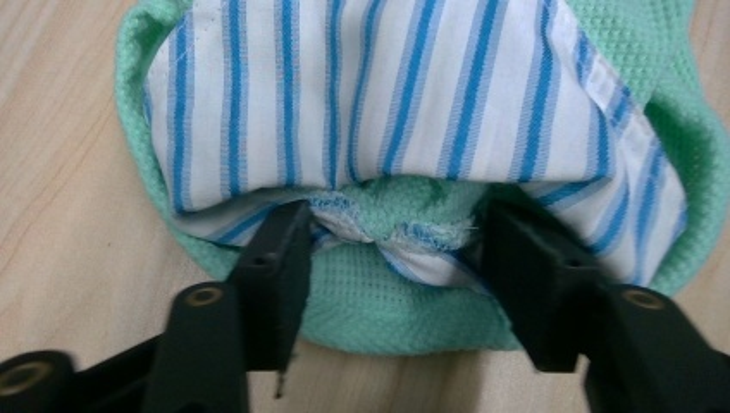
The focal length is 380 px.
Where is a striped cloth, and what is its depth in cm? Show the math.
Position in the image: (315, 97)
Endpoints: (154, 145), (660, 145)
Span in the image = 660 - 154 = 506 px
True span ≈ 11.1 cm
Depth = focal length * true span / span in the image = 380 * 11.1 / 506 = 8.3 cm
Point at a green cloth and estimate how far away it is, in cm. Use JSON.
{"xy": [376, 314], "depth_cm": 9.4}
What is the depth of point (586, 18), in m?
0.084
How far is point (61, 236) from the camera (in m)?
0.111
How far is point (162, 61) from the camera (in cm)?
8.6
